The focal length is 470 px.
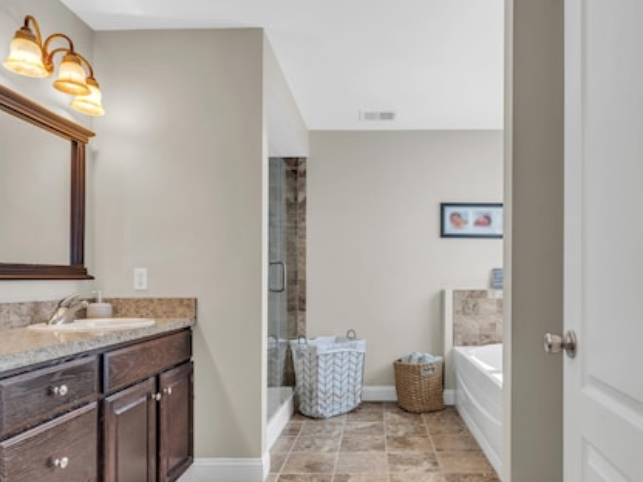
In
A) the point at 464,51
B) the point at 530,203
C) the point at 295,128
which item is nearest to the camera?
the point at 530,203

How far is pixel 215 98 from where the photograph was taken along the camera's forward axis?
2719 mm

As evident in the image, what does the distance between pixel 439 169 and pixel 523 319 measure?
2648 mm

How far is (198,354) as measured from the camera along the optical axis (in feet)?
8.64

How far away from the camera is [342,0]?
241cm

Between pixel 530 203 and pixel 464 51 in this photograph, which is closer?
pixel 530 203

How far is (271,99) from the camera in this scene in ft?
9.72

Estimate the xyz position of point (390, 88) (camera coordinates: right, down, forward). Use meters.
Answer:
(0.51, -1.10, 3.47)

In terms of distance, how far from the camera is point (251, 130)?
268 cm

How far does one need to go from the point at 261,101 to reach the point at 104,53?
35.7 inches

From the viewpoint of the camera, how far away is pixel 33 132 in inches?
91.8

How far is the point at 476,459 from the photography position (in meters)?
2.76

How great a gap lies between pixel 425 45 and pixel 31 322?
99.2 inches

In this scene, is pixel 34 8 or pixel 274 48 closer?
pixel 34 8

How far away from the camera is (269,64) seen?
2.88 metres

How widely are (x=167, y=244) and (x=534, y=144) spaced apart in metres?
1.95

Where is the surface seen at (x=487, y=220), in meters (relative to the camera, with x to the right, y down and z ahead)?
(1.55, -0.19, 4.25)

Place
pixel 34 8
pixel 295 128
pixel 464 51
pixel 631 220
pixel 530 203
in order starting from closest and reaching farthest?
pixel 631 220
pixel 530 203
pixel 34 8
pixel 464 51
pixel 295 128

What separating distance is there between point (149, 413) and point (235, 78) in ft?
5.85

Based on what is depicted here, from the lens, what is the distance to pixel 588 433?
90 centimetres

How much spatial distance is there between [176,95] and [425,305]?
271cm

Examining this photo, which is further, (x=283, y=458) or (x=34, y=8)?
(x=283, y=458)

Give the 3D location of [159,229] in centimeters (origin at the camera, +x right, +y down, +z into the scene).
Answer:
(-87, -5, 271)
